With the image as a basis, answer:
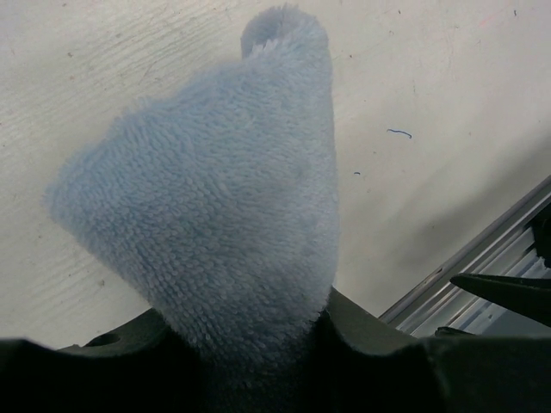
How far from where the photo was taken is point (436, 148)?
0.854 ft

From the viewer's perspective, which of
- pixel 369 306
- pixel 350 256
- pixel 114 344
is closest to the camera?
pixel 114 344

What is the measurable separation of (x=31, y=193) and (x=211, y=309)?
135 millimetres

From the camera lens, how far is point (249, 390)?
91 mm

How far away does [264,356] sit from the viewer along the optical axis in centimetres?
8.9

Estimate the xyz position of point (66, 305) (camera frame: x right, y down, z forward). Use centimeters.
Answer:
(-11.8, 5.3, 18.3)

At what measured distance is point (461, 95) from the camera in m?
0.256

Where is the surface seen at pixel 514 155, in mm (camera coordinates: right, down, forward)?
(211, -49, 300)

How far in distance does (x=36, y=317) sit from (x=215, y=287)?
0.505ft

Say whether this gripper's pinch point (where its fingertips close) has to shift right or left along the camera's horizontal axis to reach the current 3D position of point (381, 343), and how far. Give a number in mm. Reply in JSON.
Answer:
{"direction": "right", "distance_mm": 20}

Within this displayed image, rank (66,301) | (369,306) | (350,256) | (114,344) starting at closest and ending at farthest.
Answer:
(114,344)
(66,301)
(350,256)
(369,306)

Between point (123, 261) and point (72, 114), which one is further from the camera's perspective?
point (72, 114)

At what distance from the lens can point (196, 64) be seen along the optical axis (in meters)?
0.177

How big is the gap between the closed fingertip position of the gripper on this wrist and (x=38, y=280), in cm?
12.2

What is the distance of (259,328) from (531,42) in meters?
0.325

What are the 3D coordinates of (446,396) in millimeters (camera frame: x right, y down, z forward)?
(15, 17, 30)

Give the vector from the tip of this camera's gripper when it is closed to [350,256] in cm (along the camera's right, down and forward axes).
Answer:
(6.1, 1.2, 10.6)

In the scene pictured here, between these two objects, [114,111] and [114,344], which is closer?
[114,344]

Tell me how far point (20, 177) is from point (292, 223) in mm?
147

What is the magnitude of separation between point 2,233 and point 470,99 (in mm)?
317

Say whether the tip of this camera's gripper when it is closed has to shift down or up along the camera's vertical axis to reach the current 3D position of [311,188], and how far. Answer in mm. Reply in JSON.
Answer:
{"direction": "up", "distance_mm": 30}

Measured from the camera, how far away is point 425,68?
0.236 meters

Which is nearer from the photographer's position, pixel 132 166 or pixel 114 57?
pixel 132 166

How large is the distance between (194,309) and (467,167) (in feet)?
0.889

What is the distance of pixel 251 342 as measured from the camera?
87 mm

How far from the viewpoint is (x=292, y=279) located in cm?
8.9

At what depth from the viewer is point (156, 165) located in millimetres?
81
